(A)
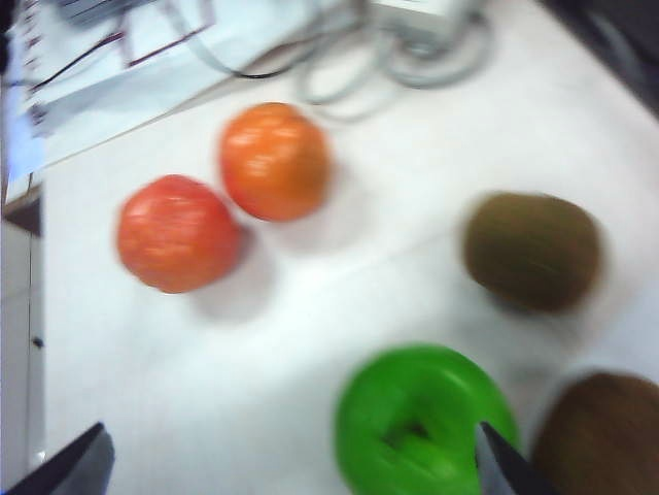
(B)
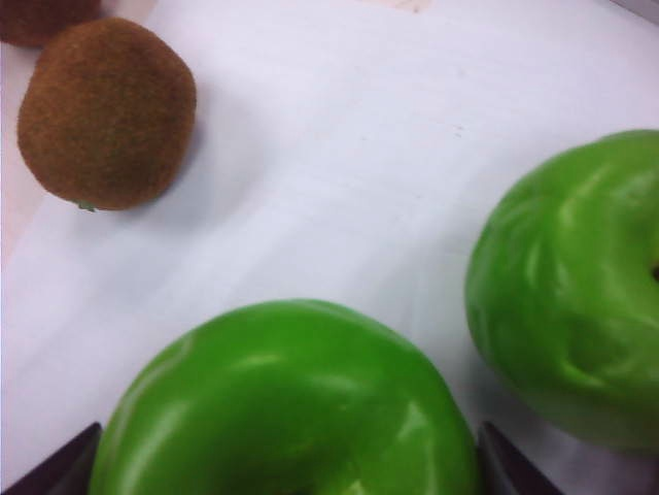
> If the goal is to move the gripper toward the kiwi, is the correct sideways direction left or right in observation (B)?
left
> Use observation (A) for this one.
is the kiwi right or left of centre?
right
